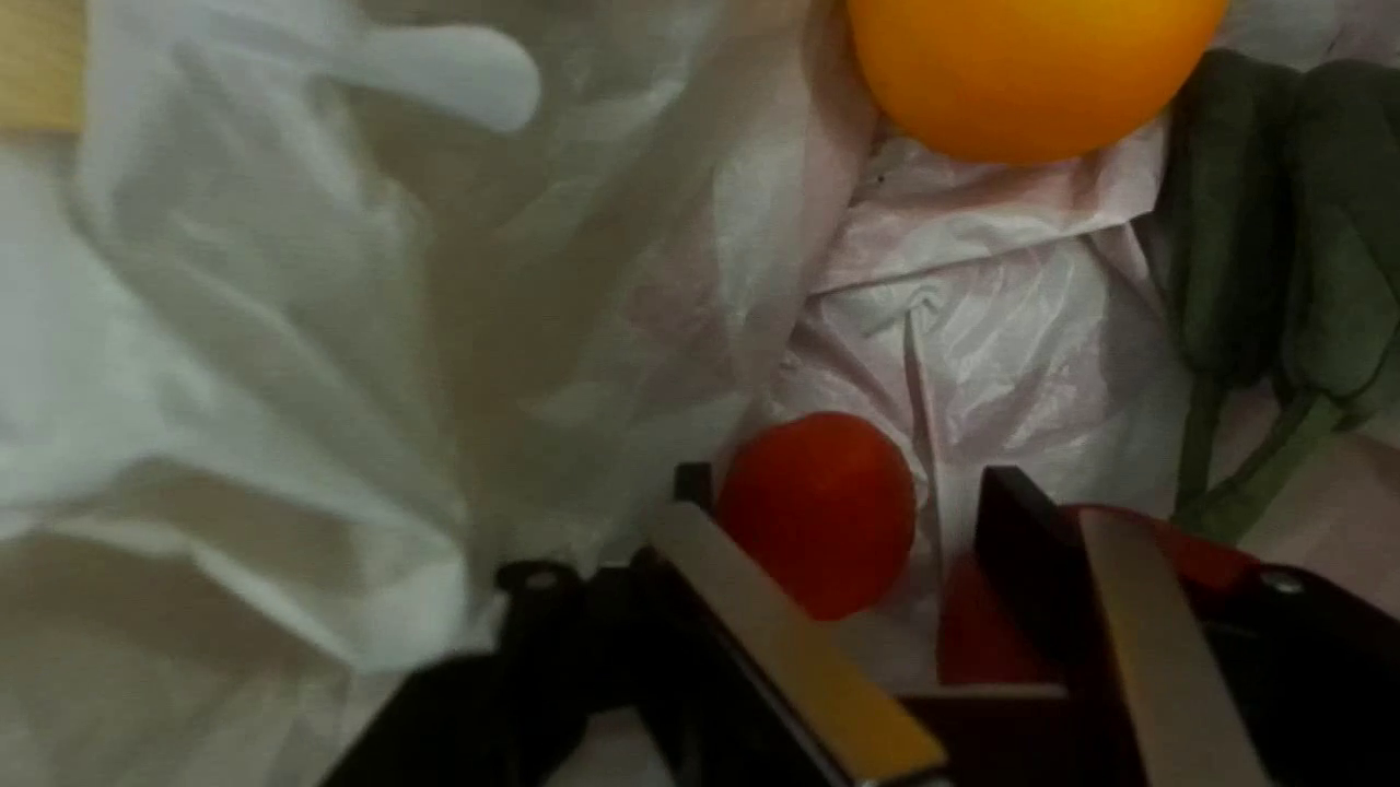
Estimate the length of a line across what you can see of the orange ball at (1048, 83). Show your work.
Actual span: about 6.1 cm
Edges: (865, 83), (1182, 83)
Apparent span = 1182 - 865 = 317 px
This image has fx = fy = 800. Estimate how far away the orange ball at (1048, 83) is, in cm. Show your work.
Depth = focal length * actual span / apparent span = 800 * 6.1 / 317 = 15.4 cm
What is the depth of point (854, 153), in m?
0.188
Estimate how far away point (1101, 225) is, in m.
0.189
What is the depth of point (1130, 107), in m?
0.157
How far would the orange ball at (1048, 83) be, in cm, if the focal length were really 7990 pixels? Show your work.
Depth = focal length * actual span / apparent span = 7990 * 6.1 / 317 = 153.8 cm
